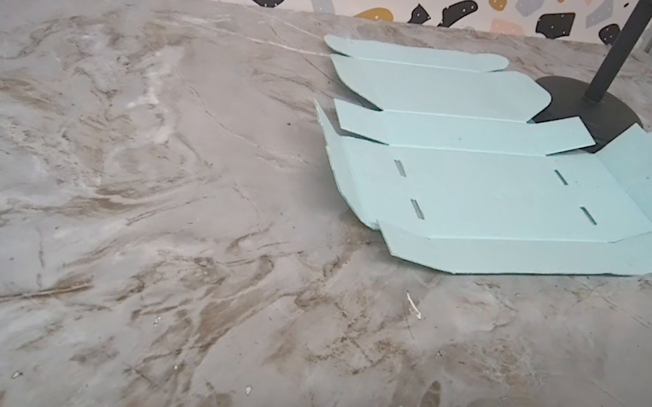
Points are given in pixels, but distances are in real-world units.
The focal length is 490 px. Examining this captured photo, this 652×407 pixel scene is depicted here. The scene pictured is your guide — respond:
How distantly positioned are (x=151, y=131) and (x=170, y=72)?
8.5 cm

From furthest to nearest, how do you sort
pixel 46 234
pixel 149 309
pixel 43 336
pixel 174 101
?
pixel 174 101 > pixel 46 234 > pixel 149 309 > pixel 43 336

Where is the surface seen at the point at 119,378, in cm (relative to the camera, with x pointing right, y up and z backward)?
(-9.6, -7.7, -21.8)

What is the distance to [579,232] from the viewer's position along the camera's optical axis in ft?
1.218

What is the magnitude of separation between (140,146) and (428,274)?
0.693ft

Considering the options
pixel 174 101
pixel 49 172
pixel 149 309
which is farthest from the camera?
pixel 174 101

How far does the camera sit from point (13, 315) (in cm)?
23.1

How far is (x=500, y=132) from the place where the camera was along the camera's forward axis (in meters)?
0.451

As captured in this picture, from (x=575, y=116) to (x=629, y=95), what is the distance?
0.159m

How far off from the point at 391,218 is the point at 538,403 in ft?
0.453

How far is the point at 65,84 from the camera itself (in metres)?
0.379

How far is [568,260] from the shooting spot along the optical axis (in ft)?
1.124

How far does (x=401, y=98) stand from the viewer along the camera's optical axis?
1.506 ft

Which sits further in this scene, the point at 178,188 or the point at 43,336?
the point at 178,188

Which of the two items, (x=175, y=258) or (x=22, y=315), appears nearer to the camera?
(x=22, y=315)

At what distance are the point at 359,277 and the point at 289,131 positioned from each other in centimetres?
14.5

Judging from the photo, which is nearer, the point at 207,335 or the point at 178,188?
the point at 207,335

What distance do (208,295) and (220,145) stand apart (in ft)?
0.433

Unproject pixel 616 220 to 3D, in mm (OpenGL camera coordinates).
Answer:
(227, -15, -390)

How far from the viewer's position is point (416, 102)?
45.8 cm

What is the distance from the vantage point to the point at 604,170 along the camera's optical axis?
43.5 cm

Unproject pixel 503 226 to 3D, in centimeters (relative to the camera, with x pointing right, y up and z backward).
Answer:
(12.8, -1.8, -35.9)

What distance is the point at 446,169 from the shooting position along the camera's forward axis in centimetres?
39.6
